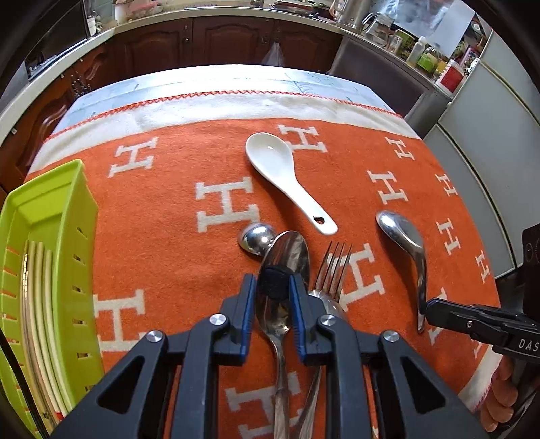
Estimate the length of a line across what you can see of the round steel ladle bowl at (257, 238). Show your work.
Real span ≈ 2.4 cm
Edge pixels: (247, 251), (265, 222)
Span in pixels = √((265 - 247)² + (251 - 222)²) = 34 px
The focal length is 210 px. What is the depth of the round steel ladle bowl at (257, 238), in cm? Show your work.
Distance = focal length × real span / span in pixels = 210 × 2.4 / 34 = 14.8 cm
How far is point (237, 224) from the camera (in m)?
0.15
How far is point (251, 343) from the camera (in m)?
0.11
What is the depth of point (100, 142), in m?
0.16
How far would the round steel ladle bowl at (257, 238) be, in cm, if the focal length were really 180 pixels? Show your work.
Distance = focal length × real span / span in pixels = 180 × 2.4 / 34 = 12.7 cm
